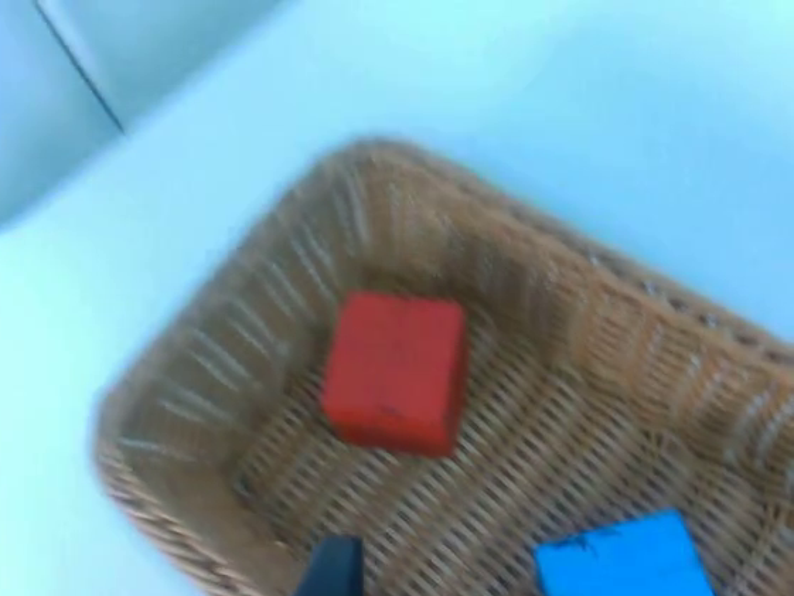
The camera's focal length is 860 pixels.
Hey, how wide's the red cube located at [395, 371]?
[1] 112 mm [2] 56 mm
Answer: [2] 56 mm
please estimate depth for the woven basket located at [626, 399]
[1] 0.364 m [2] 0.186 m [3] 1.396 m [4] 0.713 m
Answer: [1] 0.364 m
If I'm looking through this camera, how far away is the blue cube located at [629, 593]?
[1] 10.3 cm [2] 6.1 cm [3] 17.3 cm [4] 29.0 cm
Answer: [4] 29.0 cm
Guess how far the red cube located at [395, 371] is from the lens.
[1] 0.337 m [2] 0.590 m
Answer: [1] 0.337 m
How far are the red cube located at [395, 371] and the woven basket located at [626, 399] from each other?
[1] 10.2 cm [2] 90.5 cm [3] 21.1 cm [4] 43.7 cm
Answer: [1] 10.2 cm
